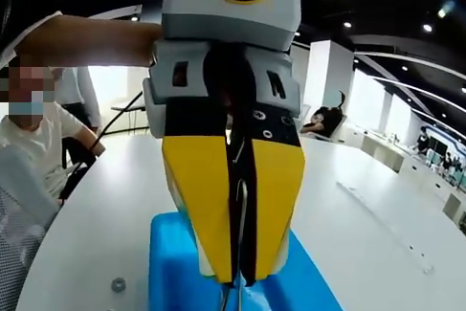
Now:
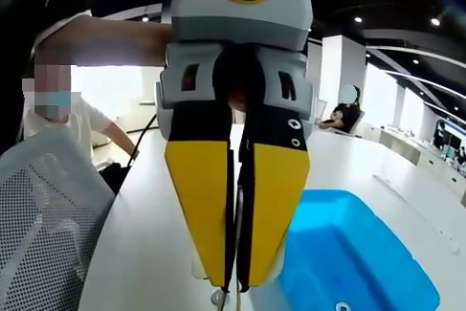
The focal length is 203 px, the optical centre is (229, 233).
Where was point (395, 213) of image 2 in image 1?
[351, 226]
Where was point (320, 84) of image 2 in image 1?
[305, 88]
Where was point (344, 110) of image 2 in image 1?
[325, 113]
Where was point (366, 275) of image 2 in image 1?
[279, 308]
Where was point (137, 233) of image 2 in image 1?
[64, 249]
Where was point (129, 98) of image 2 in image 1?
[113, 98]
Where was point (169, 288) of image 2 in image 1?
[74, 304]
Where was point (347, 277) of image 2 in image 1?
[252, 310]
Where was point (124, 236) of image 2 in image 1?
[55, 251]
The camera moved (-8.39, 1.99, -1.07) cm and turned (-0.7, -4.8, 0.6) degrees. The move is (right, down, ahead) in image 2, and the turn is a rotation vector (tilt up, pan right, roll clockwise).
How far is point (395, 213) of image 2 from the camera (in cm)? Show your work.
In image 1: (351, 226)
Lens distortion: too large to triangulate
Depth ≈ 27.8 cm
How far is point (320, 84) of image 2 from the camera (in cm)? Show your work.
In image 1: (305, 88)
Lens distortion: too large to triangulate
Depth ≈ 296.2 cm
